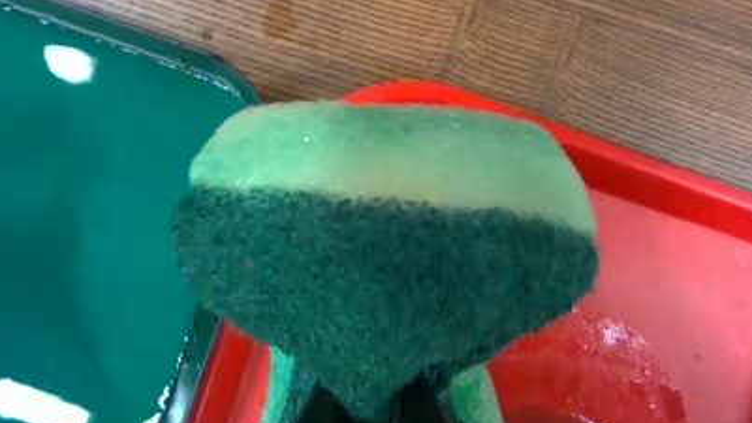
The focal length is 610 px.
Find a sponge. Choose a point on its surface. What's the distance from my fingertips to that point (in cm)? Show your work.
Where the fingertips would meet: pixel (369, 401), depth ≈ 9.5 cm
Sponge: pixel (384, 224), depth ≈ 7.3 cm
Forward = object depth - fingertip depth = 7.3 - 9.5 = -2.2 cm
Right of the fingertips ≈ 0.2 cm
Down from the fingertips ≈ -2.9 cm
Straight-line distance = √(forward² + right² + down²) = √((-2.2)² + 0.2² + (-2.9)²) = 3.6 cm
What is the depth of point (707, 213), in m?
0.207
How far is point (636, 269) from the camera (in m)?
0.215
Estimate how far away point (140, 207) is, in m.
0.189
